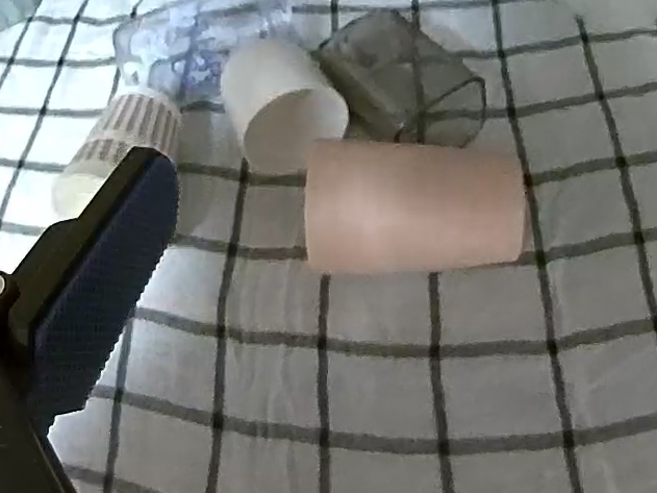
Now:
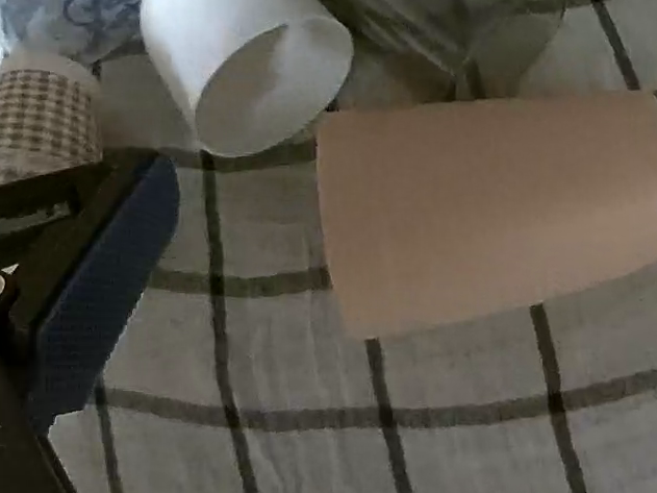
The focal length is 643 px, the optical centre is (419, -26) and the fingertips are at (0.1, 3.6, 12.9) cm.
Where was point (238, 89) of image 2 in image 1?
[271, 128]
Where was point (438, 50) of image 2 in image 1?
[406, 131]
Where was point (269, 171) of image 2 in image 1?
[280, 188]
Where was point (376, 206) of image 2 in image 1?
[339, 195]
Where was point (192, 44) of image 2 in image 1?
[245, 93]
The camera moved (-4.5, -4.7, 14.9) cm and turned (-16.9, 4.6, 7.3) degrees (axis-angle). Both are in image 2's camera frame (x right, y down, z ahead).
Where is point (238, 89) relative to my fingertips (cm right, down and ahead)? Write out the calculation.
Match in image 1: (271, 128)
Lens distortion: small
With the camera's turn undone = (271, 128) rotated by (16.9, -4.6, -7.3) degrees = (229, -42)
Disparity in y = -42 − 89 = -131 px
Pixels from centre = -42 − (-26) = -16 px
Depth = (focal length × move down − pixels from centre × move ahead) / disparity = (643 × (-4.7) − (-16) × 14.9) / (-131) = (-3022.1 − (-238.4)) / (-131) = -2783.7 / (-131) = 21.2 cm
Right of the camera ≈ -6.2 cm
Down from the camera ≈ 3.9 cm
From the fingertips = (right, down, depth) − fingertips = (-6.2, 3.9, 21.2) − (0.1, 3.6, 12.9) = (-6.3, 0.3, 8.3) cm
Between the fingers? no
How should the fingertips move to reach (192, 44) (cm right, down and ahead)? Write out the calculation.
Match in image 1: (245, 93)
Lens distortion: small
With the camera's turn undone = (245, 93) rotated by (16.9, -4.6, -7.3) degrees = (196, -73)
Disparity in y = -73 − 44 = -117 px
Pixels from centre = -73 − (-26) = -47 px
Depth = (focal length × move down − pixels from centre × move ahead) / disparity = (643 × (-4.7) − (-47) × 14.9) / (-117) = (-3022.1 − (-700.3)) / (-117) = -2321.8 / (-117) = 19.8 cm
Right of the camera ≈ -7.3 cm
Down from the camera ≈ 2.3 cm
From the fingertips = (right, down, depth) − fingertips = (-7.3, 2.3, 19.8) − (0.1, 3.6, 12.9) = (-7.4, -1.3, 6.9) cm
Between the fingers? no
